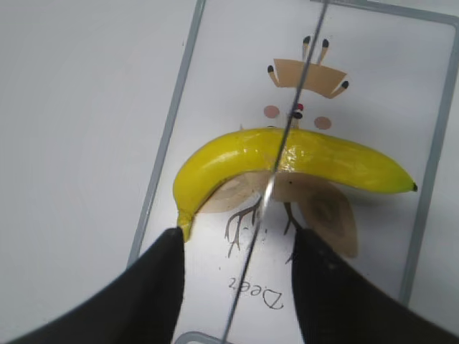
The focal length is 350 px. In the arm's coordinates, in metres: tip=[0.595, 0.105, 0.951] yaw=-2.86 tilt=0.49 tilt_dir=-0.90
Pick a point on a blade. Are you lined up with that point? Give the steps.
Blade: pixel (267, 195)
Where the gripper would land: (275, 219)
Error right in the image ≈ -0.007 m
Error up in the image ≈ 0.021 m
Image right, in the arm's axes = (cos(yaw), sin(yaw)) = (cos(-2.86), sin(-2.86)) = (-0.961, -0.278)
Image up, in the arm's axes = (-sin(yaw), cos(yaw)) = (0.278, -0.961)
Move = error right × image right + error up × image up = -0.007 × (-0.961, -0.278) + 0.021 × (0.278, -0.961) = (0.013, -0.018) m
Target = tip + move = (0.595, 0.105) + (0.013, -0.018) = (0.608, 0.087) m
Distance to move = √(0.013² + (-0.018)²) = 0.022 m
Lined up (within 0.02 m)? 0.022 ≥ 0.02, so no
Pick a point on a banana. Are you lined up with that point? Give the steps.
Banana: pixel (343, 161)
Where the gripper would land: (275, 219)
Error right in the image ≈ 0.050 m
Error up in the image ≈ 0.045 m
Image right, in the arm's axes = (cos(yaw), sin(yaw)) = (cos(-2.86), sin(-2.86)) = (-0.961, -0.278)
Image up, in the arm's axes = (-sin(yaw), cos(yaw)) = (0.278, -0.961)
Move = error right × image right + error up × image up = 0.050 × (-0.961, -0.278) + 0.045 × (0.278, -0.961) = (-0.036, -0.057) m
Target = tip + move = (0.595, 0.105) + (-0.036, -0.057) = (0.559, 0.048) m
Distance to move = √((-0.036)² + (-0.057)²) = 0.067 m
Lined up (within 0.02 m)? 0.067 ≥ 0.02, so no
